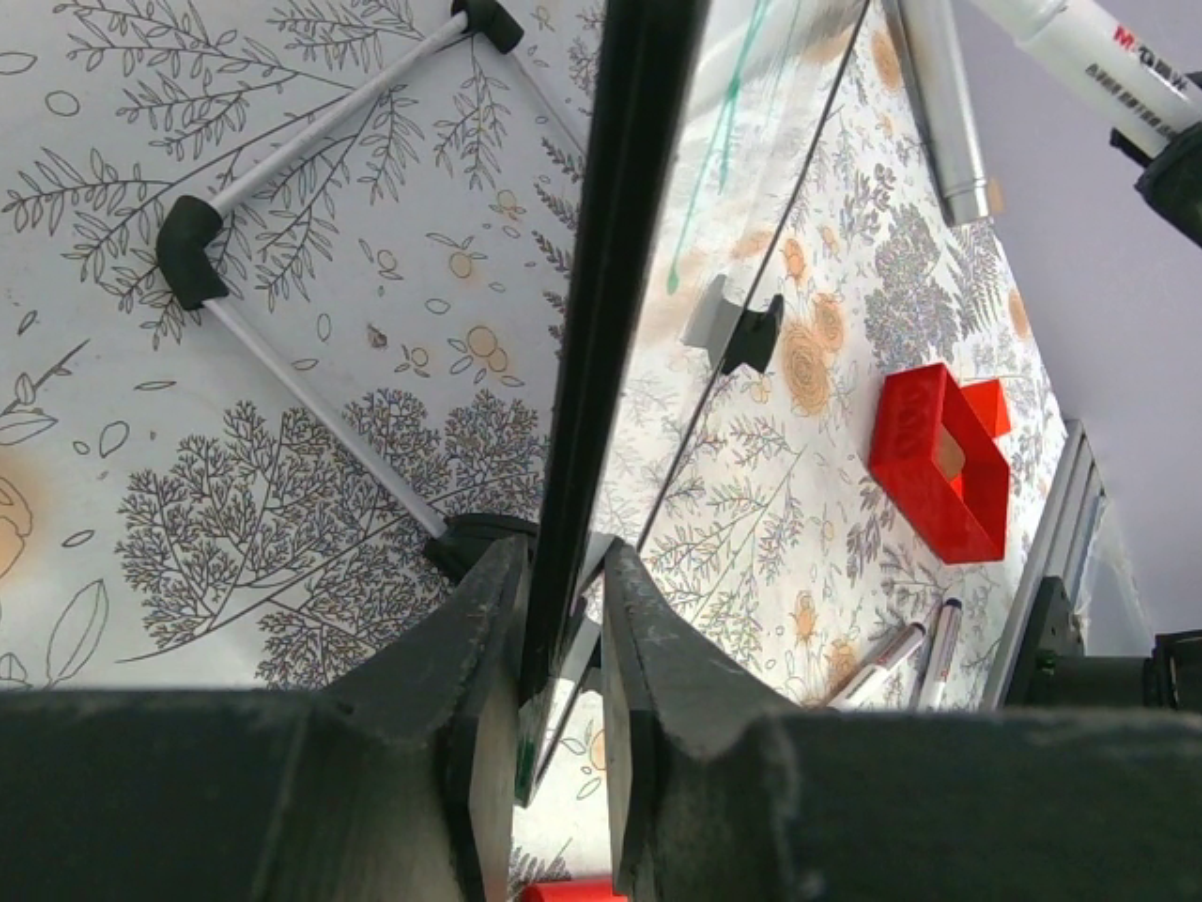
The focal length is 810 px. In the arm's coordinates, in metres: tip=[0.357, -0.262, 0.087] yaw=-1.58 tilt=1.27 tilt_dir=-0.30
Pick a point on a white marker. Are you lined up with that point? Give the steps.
White marker: at (902, 647)
Where the gripper would land if lowered vertically: (353, 594)
Error right in the picture ≈ 0.294 m
Error up in the picture ≈ -0.002 m
Picture right, in the arm's axes = (cos(yaw), sin(yaw)) = (cos(-1.58), sin(-1.58)) = (-0.009, -1.000)
Picture up, in the arm's axes = (-sin(yaw), cos(yaw)) = (1.000, -0.009)
Move = error right × picture right + error up × picture up = 0.294 × (-0.009, -1.000) + (-0.002) × (1.000, -0.009) = (-0.005, -0.294) m
New position = tip + move = (0.357, -0.262) + (-0.005, -0.294) = (0.352, -0.556) m
Length of the move = √((-0.005)² + (-0.294)²) = 0.294 m
Lined up (within 0.02 m)? 0.294 ≥ 0.02, so no
